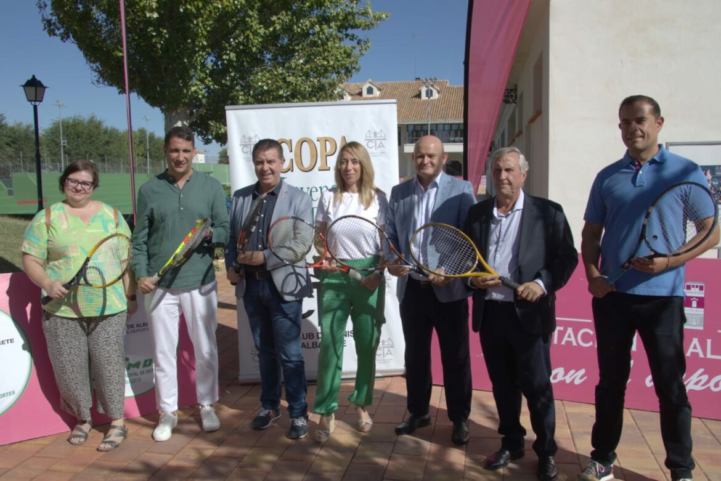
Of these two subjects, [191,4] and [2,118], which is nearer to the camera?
[191,4]

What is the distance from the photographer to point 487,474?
10.0 feet

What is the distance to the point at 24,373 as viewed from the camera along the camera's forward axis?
3.66 metres

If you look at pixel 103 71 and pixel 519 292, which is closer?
pixel 519 292

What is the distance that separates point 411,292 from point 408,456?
105cm

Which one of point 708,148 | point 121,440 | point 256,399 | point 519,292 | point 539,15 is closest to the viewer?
point 519,292

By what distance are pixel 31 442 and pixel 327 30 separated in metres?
14.7

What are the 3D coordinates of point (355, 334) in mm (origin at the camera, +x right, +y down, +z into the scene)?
(-37, 653, 3580)

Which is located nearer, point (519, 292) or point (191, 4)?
point (519, 292)

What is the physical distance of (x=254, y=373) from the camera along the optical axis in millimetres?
4707

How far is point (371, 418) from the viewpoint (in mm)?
3891

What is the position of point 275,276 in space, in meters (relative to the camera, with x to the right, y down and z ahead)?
(-0.58, 0.24, 3.51)

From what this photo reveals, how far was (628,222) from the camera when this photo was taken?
8.95 feet

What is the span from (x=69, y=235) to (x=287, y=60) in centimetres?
1397

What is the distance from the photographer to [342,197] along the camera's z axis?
11.8 feet

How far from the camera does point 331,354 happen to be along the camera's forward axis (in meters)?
3.56

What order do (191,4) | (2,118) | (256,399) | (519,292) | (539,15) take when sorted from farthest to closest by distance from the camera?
1. (2,118)
2. (191,4)
3. (539,15)
4. (256,399)
5. (519,292)

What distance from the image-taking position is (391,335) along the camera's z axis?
481 cm

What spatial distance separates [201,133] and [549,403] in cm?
1784

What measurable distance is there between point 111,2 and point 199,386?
517 inches

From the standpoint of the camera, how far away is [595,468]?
2.95 m

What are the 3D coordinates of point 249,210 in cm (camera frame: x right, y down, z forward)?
(-79, -22, 366)

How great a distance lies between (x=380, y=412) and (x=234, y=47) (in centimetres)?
1350
